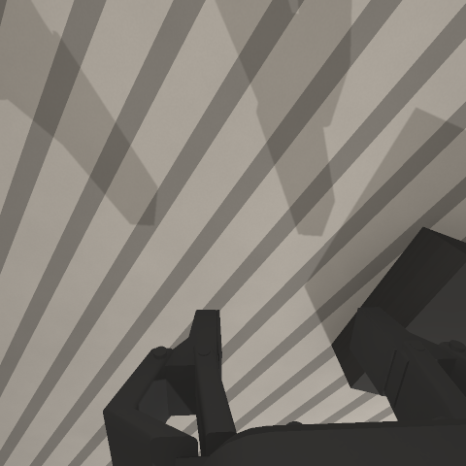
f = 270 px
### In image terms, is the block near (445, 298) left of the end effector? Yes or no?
no

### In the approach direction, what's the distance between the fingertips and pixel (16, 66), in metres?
0.016 m from the fingertips.

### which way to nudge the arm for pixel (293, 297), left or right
Right, I think.

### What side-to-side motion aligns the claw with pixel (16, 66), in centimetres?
Probably 10.7 cm left.

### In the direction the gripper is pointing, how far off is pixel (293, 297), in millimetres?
Pixel (293, 297) is 27 mm ahead.

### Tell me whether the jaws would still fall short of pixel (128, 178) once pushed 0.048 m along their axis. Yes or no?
no

